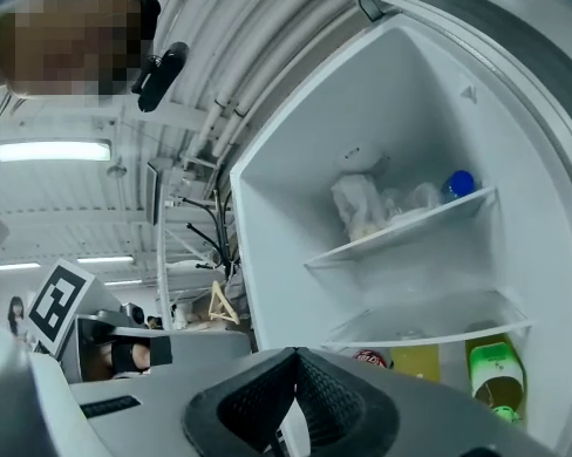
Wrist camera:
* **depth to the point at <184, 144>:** 78 inches
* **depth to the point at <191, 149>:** 67 inches
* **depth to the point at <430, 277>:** 16 inches
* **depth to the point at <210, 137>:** 65 inches
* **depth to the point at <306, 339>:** 14 inches
